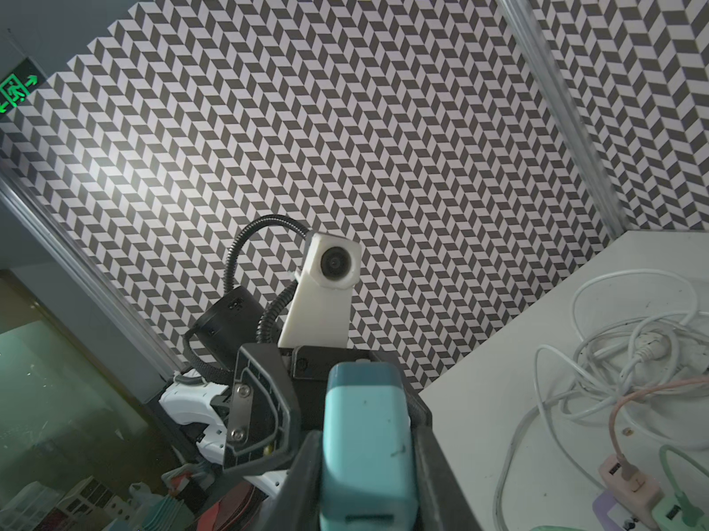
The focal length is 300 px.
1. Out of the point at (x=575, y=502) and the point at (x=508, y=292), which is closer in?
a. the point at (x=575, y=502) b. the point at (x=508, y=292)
a.
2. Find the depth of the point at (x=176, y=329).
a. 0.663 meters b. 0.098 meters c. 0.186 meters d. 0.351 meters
a.
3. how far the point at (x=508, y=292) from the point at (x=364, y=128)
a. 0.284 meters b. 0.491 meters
b.
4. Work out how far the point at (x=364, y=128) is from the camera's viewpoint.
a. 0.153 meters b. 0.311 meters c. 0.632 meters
c.
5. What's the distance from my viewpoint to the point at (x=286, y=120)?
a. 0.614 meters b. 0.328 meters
a.
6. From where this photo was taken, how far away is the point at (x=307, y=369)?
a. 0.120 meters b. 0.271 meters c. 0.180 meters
c.
